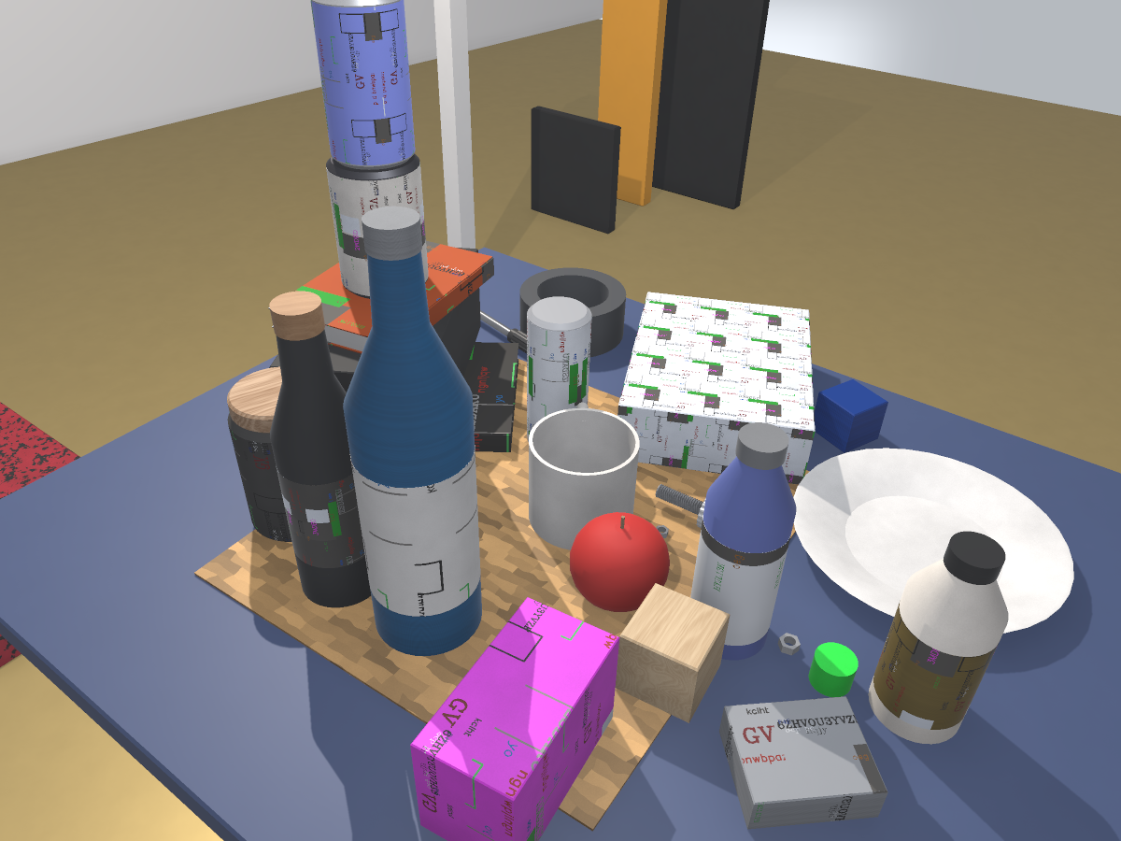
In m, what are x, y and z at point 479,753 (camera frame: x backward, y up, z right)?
(-0.464, -0.172, -0.042)

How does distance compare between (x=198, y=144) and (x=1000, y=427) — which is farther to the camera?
(x=198, y=144)

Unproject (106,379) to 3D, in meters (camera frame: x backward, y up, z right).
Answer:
(-2.262, 0.102, -1.142)

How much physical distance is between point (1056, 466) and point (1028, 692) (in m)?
0.275

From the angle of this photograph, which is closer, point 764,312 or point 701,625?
point 701,625

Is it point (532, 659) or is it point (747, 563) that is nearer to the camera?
point (532, 659)

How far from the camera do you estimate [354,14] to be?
24.59 inches

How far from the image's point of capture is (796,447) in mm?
744

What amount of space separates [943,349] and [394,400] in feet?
7.490

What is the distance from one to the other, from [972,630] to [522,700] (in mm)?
257

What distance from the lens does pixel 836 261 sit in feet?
9.510

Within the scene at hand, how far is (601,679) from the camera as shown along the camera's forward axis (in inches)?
20.51

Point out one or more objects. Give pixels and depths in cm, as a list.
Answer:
- box (801, 762): 52.4 cm

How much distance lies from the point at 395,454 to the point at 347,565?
15.2 centimetres

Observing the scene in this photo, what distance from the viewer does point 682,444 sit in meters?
0.766

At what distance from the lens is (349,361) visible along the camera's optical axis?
710mm

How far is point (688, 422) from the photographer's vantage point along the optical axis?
0.752 metres

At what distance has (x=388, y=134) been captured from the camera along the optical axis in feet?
2.228
